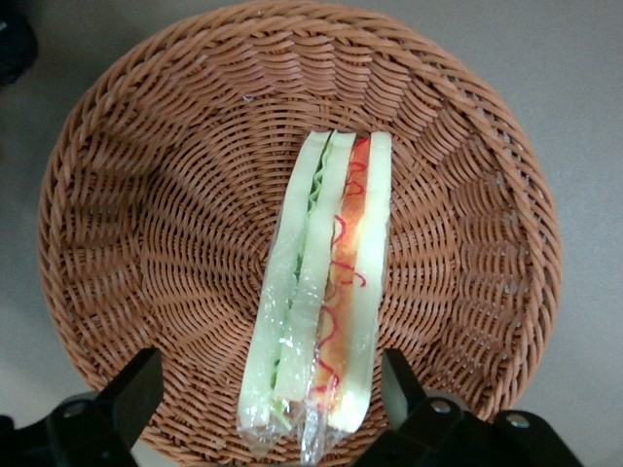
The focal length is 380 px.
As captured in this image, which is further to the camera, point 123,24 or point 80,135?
point 123,24

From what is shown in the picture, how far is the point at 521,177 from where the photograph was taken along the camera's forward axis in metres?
0.179

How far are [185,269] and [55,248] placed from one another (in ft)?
0.251

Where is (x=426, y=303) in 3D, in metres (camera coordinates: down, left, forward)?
(0.042, -0.074, 0.247)

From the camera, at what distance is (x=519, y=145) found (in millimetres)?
178

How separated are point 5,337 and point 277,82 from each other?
0.305m

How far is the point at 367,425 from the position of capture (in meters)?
0.262

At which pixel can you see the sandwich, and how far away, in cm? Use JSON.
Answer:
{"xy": [321, 292], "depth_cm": 15.8}

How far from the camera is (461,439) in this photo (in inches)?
3.94

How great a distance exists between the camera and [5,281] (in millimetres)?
298

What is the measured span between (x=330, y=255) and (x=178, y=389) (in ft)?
0.591

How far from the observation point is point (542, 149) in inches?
9.04

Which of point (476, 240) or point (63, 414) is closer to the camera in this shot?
point (63, 414)

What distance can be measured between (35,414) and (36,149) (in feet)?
0.754

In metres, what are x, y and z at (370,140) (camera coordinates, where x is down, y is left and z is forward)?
(-0.052, -0.030, 0.201)

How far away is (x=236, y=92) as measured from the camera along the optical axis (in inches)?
8.76

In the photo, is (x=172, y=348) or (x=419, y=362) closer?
(x=419, y=362)

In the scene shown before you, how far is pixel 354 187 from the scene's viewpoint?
18.5 cm
